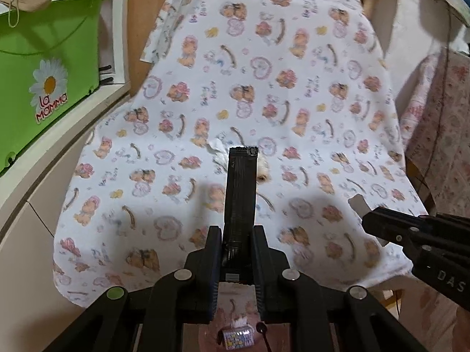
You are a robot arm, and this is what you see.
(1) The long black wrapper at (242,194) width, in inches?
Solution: Approximately 0.7 in.
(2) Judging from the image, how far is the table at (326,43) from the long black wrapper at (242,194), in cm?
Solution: Approximately 29.6 cm.
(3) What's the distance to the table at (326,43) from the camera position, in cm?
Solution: Approximately 28.2 cm.
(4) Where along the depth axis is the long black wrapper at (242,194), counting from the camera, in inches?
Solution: Approximately 5.6 in.
